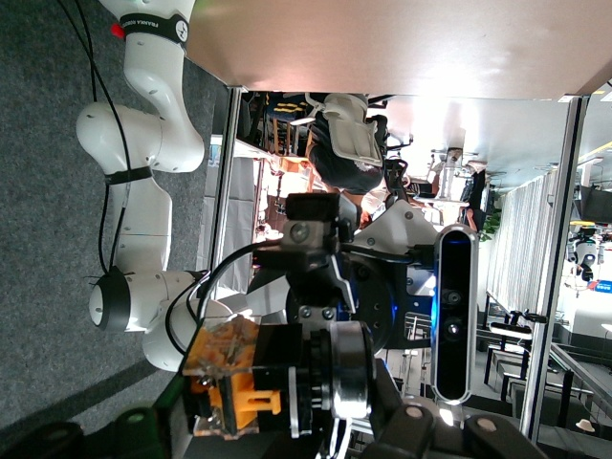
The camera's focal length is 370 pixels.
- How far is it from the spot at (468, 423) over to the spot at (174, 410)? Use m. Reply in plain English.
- roughly 0.091 metres
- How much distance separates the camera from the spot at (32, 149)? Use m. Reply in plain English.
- Approximately 0.777 metres.
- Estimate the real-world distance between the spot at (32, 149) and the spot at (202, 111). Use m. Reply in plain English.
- That's roughly 0.697 metres.
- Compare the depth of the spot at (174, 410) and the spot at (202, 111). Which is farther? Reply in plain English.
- The spot at (202, 111) is deeper.
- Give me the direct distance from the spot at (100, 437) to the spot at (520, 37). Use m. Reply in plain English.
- Looks like 1.061 metres.
